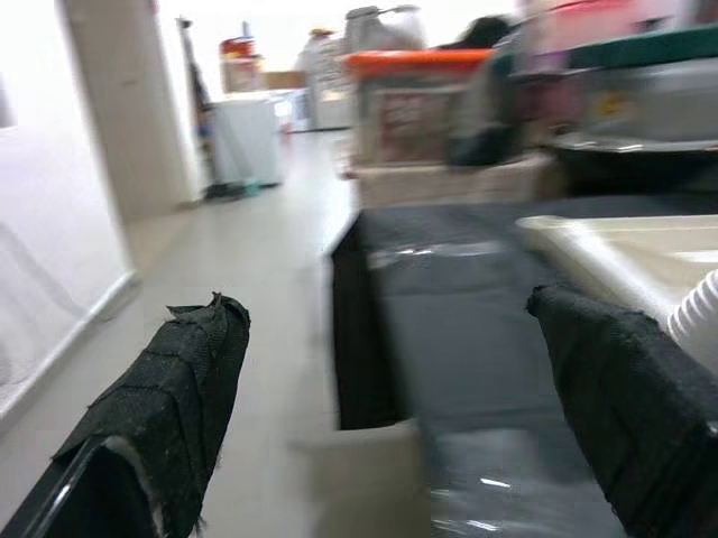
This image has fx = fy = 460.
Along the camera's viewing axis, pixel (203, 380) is 7.7 centimetres out.
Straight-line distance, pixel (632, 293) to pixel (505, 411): 19.5 centimetres.
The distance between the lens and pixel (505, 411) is 34.0 centimetres.
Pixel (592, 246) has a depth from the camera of 53.9 centimetres.
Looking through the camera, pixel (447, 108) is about 114.0 centimetres away.
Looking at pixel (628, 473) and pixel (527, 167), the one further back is pixel (527, 167).
